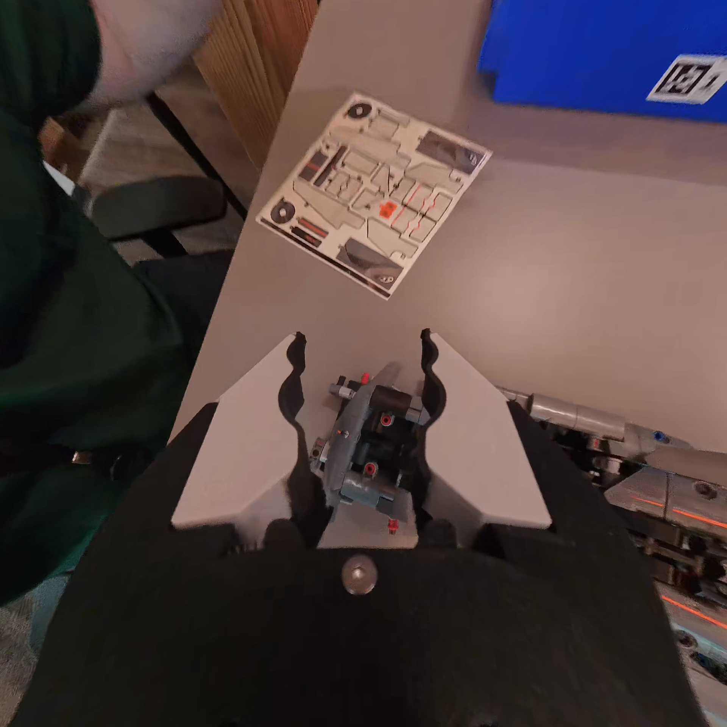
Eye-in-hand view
* **point (x=286, y=83) depth from viewpoint:** 52.6 cm
* **the bench @ (x=551, y=295) depth from viewpoint:** 23.7 cm
* **the main model @ (x=637, y=492) depth from viewpoint:** 15.0 cm
* **point (x=562, y=471) depth from viewpoint:** 7.1 cm
* **the small grey sub-assembly @ (x=365, y=444) depth from viewpoint:** 20.1 cm
